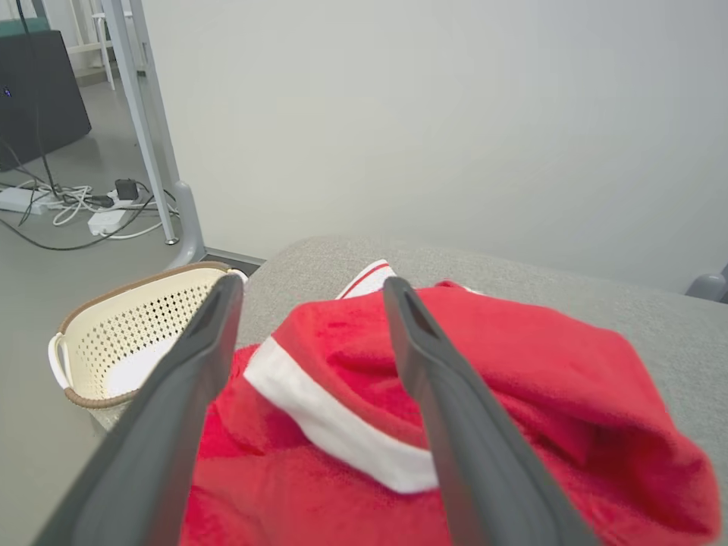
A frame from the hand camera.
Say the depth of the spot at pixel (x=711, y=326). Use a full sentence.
The camera sees the spot at pixel (x=711, y=326) at a depth of 34.1 cm.

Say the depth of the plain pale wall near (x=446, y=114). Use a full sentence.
The camera sees the plain pale wall near (x=446, y=114) at a depth of 58.3 cm.

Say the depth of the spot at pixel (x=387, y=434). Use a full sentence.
The camera sees the spot at pixel (x=387, y=434) at a depth of 12.0 cm.

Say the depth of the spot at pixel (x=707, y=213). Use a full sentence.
The camera sees the spot at pixel (x=707, y=213) at a depth of 56.2 cm.

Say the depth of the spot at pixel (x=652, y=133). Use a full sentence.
The camera sees the spot at pixel (x=652, y=133) at a depth of 52.4 cm.

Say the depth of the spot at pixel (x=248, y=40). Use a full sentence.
The camera sees the spot at pixel (x=248, y=40) at a depth of 59.5 cm.

